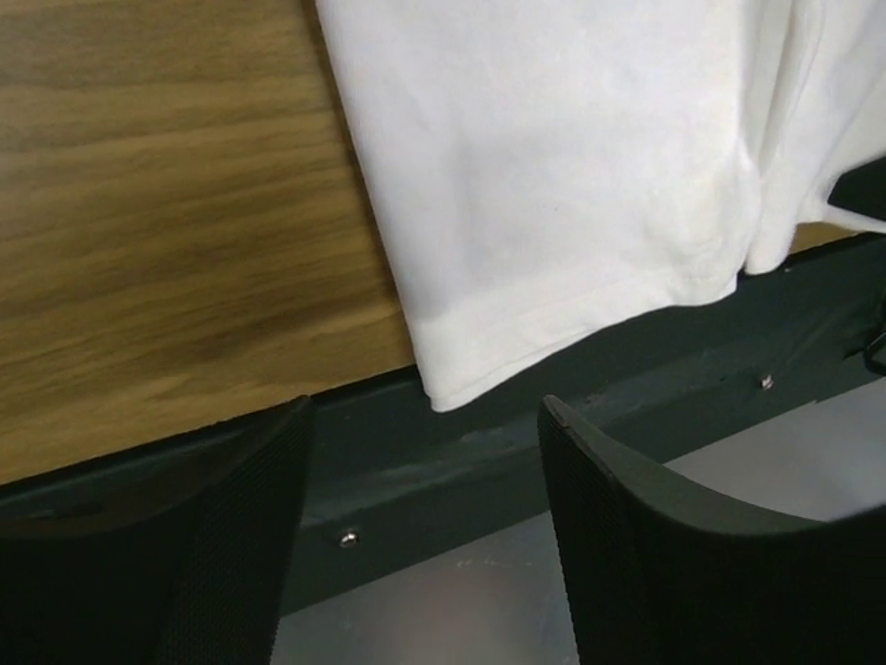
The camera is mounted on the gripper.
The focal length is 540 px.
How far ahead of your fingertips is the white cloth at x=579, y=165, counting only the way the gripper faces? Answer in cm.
6.9 cm

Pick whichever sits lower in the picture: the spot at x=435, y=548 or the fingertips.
the spot at x=435, y=548

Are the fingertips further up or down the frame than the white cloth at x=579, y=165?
down

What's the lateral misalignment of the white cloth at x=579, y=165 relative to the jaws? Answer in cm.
right 4.8 cm

